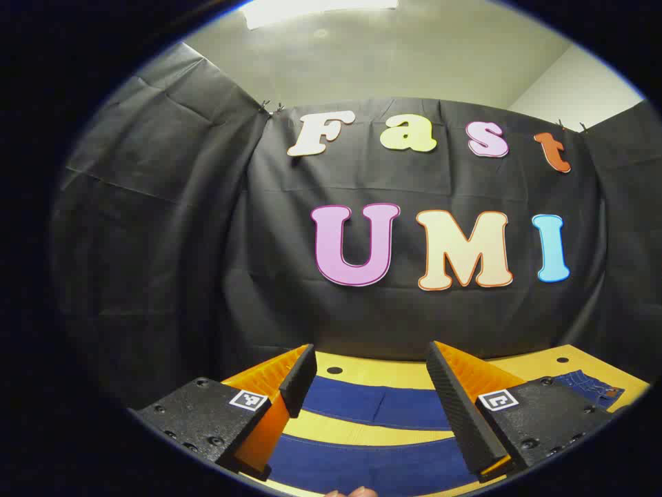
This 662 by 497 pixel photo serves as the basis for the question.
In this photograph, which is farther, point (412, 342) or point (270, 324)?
point (270, 324)

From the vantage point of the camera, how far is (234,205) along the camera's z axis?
37.65 inches

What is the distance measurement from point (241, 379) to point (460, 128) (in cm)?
115.5

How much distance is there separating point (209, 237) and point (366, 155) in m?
0.758

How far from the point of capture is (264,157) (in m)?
0.959

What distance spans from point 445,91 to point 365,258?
6.113 feet

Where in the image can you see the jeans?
[374, 404]

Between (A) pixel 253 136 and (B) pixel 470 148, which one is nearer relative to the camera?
(B) pixel 470 148

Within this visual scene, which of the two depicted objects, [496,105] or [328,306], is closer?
[328,306]

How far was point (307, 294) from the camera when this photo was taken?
0.813m

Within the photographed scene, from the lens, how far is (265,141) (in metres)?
0.980

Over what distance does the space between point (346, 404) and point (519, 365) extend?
62.6cm

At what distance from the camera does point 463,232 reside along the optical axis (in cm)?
67.7

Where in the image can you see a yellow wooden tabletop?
[374, 373]

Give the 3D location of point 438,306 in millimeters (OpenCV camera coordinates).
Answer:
(358, 227, 656)

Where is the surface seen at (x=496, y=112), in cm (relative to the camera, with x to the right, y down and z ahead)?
(81.2, -84.1, 69.9)

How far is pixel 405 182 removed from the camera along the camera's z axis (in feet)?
2.547

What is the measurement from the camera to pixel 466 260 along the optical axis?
64.9 centimetres

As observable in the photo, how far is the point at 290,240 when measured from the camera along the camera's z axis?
2.794ft
